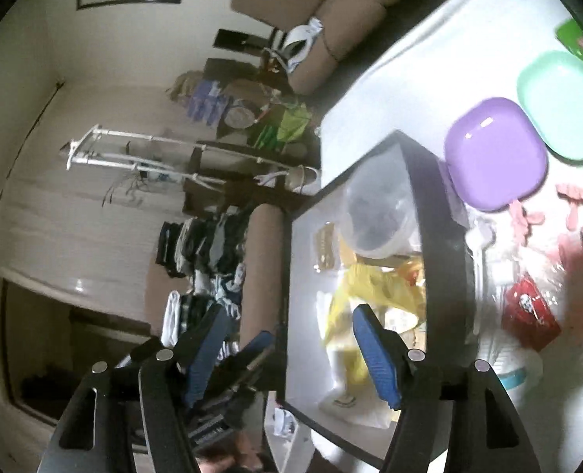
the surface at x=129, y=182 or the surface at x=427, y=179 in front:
the surface at x=427, y=179
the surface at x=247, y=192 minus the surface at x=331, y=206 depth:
659 millimetres
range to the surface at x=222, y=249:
1029 millimetres
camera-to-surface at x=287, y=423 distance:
820 millimetres
